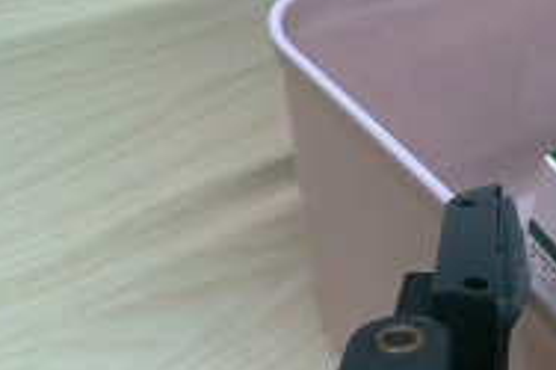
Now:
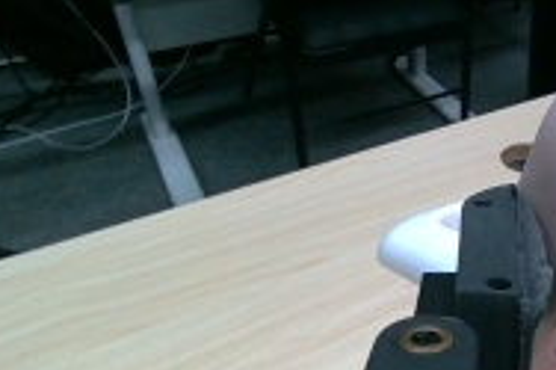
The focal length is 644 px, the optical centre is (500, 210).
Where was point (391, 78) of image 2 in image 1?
out of view
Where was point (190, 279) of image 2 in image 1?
out of view
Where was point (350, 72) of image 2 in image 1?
out of view
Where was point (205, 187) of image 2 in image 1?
hidden
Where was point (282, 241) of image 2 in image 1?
out of view
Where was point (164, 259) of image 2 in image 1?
out of view
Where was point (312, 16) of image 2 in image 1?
out of view
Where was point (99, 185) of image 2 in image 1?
out of view
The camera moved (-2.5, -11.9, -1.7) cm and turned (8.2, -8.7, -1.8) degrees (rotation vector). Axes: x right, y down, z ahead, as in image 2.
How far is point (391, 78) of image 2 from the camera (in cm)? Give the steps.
Match in image 1: out of view, so can't triangulate
Depth by eye: about 209.5 cm
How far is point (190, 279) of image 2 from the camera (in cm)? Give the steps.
Match in image 1: out of view, so can't triangulate
Depth by eye: about 43.5 cm
